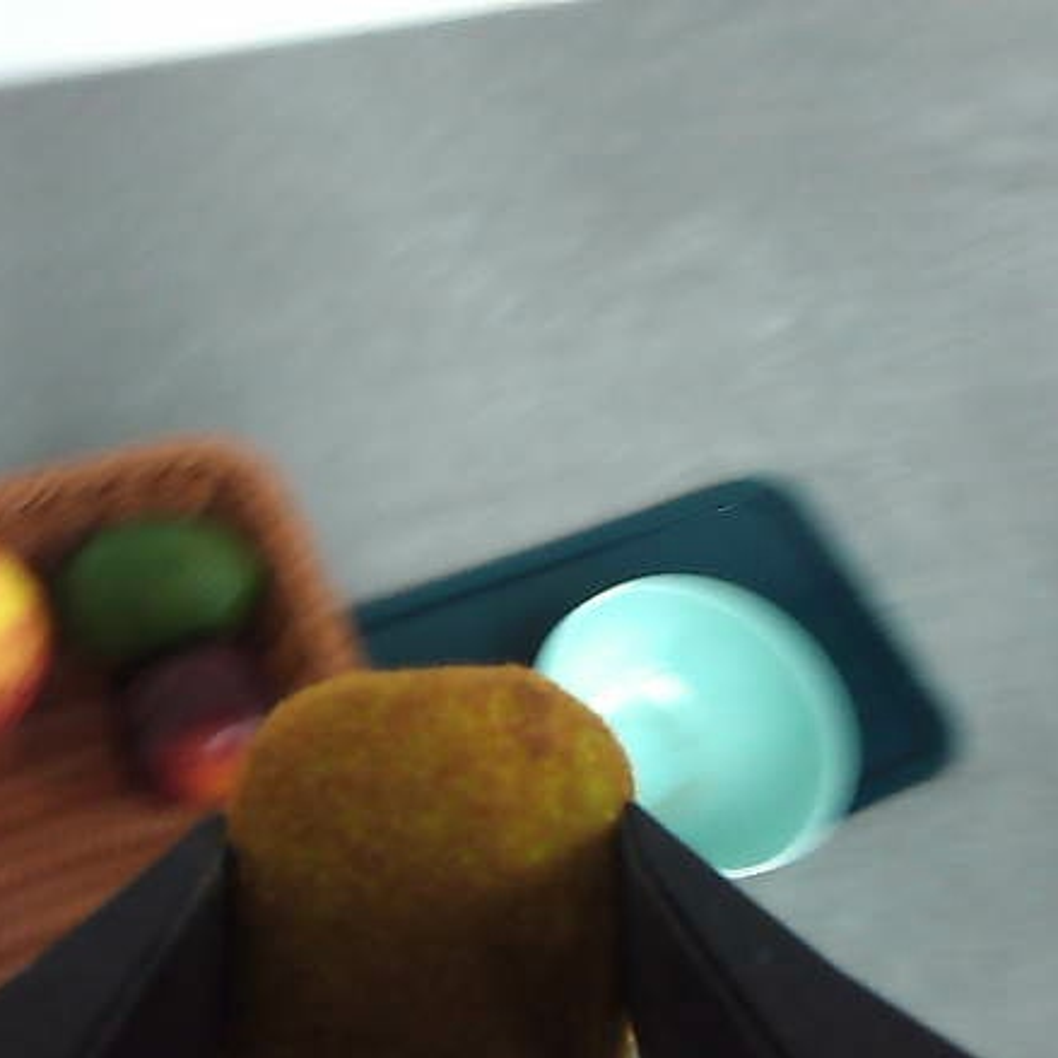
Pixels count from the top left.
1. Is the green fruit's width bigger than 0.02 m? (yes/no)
Yes.
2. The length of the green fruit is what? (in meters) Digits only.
0.076
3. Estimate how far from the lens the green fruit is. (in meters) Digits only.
0.398
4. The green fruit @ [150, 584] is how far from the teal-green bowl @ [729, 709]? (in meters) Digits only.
0.248
